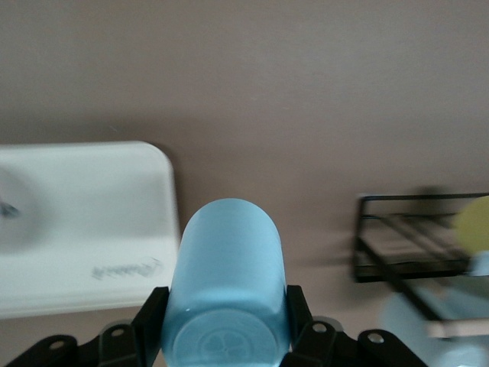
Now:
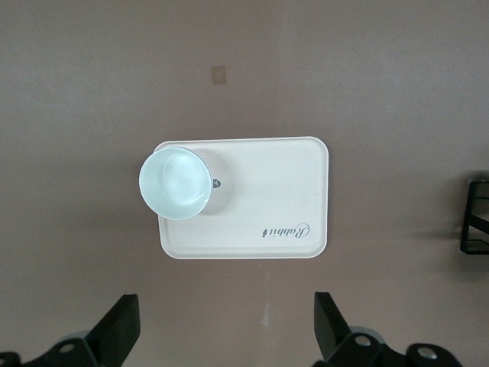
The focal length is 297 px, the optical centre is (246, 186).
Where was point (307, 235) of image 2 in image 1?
[158, 274]
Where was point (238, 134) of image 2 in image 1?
[31, 138]
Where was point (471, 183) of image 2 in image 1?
[362, 200]
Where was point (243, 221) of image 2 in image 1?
[62, 259]
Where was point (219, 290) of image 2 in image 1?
hidden
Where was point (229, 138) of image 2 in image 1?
[17, 143]
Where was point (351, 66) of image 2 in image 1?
[193, 35]
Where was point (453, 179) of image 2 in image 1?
[341, 194]
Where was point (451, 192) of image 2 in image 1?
[339, 210]
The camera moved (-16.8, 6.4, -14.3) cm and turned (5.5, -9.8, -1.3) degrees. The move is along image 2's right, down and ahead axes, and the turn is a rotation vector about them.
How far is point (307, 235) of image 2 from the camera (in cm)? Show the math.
In image 1: (158, 274)
Lens distortion: small
With the camera's turn undone = (158, 274) rotated by (-5.5, 9.8, 1.3) degrees = (207, 301)
Parallax in x = 207 − 307 = -100 px
Pixels from centre = 207 − 246 = -39 px
Depth = (focal length × move right − pixels from centre × move ahead) / parallax = (297 × (-16.8) − (-39) × (-14.3)) / (-100) = (-4989.6 − 557.7) / (-100) = -5547.3 / (-100) = 55.5 cm
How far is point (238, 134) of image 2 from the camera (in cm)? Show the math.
In image 1: (31, 138)
Lens distortion: small
With the camera's turn undone = (31, 138) rotated by (-5.5, 9.8, 1.3) degrees = (103, 166)
Parallax in x = 103 − 238 = -135 px
Pixels from centre = 103 − 246 = -143 px
Depth = (focal length × move right − pixels from centre × move ahead) / parallax = (297 × (-16.8) − (-143) × (-14.3)) / (-135) = (-4989.6 − 2044.9) / (-135) = -7034.5 / (-135) = 52.1 cm
